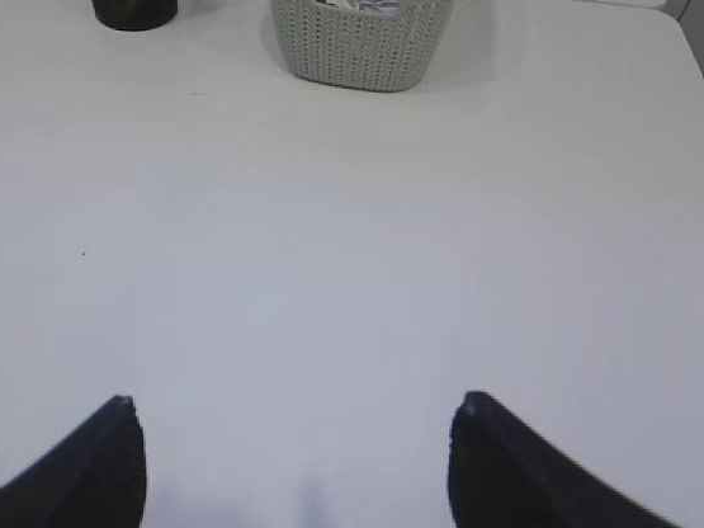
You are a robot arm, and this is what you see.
**Am I, at my fingertips, closer than 0.26 m to the basket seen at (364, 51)?**
No.

